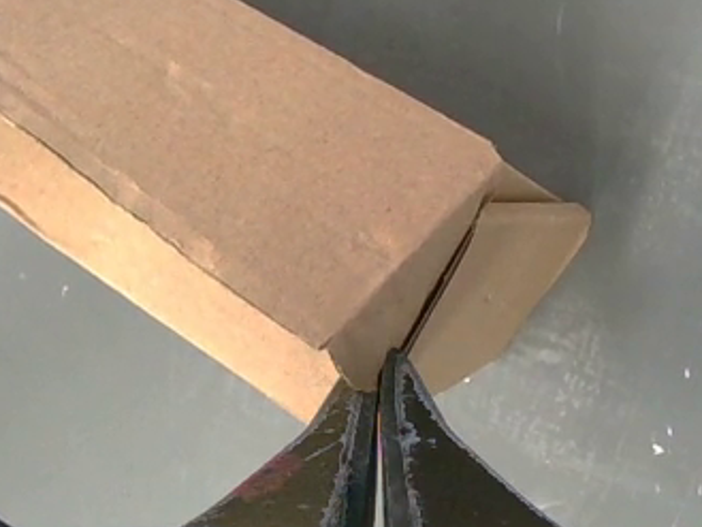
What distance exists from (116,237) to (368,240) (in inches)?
2.57

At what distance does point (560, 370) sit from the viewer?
22.6cm

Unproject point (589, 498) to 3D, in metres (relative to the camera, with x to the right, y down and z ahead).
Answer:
(0.066, 0.065, 0.226)

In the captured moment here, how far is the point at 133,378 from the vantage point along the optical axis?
29.7 centimetres

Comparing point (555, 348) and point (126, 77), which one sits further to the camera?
point (555, 348)

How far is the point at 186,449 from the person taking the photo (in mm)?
289

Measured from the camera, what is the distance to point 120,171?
13.1 cm

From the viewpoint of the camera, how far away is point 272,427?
10.71 inches

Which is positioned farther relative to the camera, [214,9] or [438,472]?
[214,9]

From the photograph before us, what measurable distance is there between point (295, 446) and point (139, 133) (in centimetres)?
6.0

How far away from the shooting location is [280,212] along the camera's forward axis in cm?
12.9

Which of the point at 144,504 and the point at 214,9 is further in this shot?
the point at 144,504

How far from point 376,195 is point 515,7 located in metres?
0.115

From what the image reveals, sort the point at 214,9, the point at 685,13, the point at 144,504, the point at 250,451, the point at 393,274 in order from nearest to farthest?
the point at 393,274 < the point at 214,9 < the point at 685,13 < the point at 250,451 < the point at 144,504

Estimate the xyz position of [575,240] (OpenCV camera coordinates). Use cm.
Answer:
(5.7, -0.6, 21.0)

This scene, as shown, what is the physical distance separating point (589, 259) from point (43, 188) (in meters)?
0.135

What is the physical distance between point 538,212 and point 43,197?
0.335ft

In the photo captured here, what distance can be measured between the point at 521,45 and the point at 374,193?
0.361 feet

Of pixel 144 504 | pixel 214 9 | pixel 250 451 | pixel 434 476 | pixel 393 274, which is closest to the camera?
pixel 434 476

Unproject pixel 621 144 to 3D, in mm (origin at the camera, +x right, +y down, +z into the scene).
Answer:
(70, -31, 213)

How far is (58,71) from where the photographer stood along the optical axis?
143 mm

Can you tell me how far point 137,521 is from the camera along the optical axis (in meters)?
0.304

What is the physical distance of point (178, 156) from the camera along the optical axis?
13.3 cm
